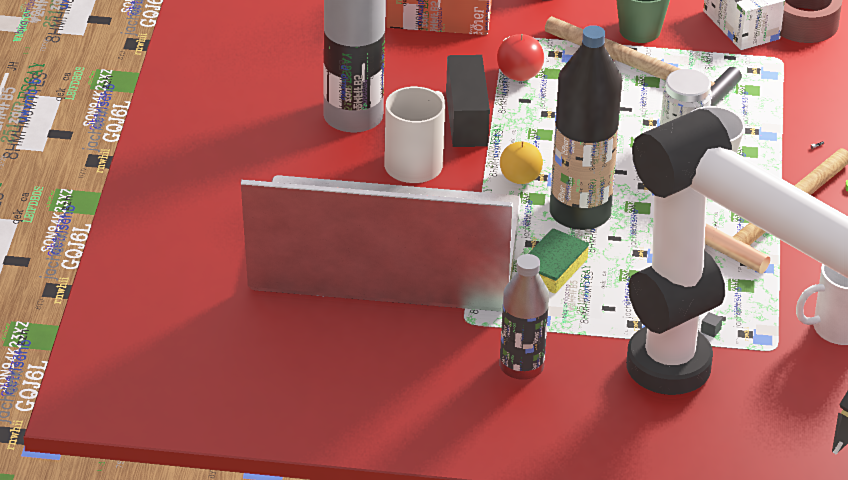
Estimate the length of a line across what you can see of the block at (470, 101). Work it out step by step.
True size ~ 5.9 cm
Edge pixels: (447, 101), (488, 101)
Apparent size = 488 - 447 = 41 px
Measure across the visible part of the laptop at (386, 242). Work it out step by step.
True size ~ 36.1 cm
Edge pixels: (244, 231), (514, 253)
Apparent size = sqrt((514 - 244)**2 + (253 - 231)**2) = 271 px
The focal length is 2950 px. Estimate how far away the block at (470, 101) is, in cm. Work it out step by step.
Depth = focal length * true size / apparent size = 2950 * 5.9 / 41 = 424.5 cm
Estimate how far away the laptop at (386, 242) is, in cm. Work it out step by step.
Depth = focal length * true size / apparent size = 2950 * 36.1 / 271 = 393.0 cm
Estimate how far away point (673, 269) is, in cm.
378.8
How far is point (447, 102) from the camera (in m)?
4.369
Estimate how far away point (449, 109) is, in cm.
433.3
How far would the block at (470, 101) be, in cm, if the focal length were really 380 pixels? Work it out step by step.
Depth = focal length * true size / apparent size = 380 * 5.9 / 41 = 54.7 cm
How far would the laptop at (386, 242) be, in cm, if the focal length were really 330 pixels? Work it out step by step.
Depth = focal length * true size / apparent size = 330 * 36.1 / 271 = 44.0 cm
